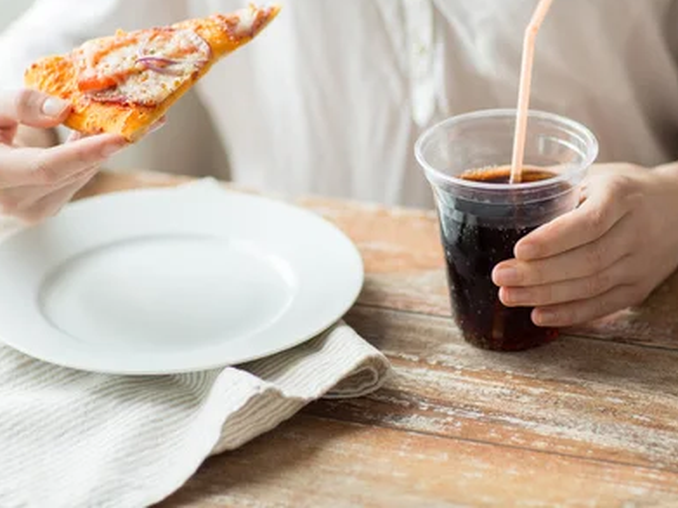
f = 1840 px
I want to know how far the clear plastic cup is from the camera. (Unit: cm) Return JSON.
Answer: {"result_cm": 97.8}
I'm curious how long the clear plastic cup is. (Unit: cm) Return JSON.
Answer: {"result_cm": 13.0}
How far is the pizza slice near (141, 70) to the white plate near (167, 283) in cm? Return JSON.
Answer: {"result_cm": 14.0}
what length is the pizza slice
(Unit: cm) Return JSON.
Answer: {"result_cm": 14.3}
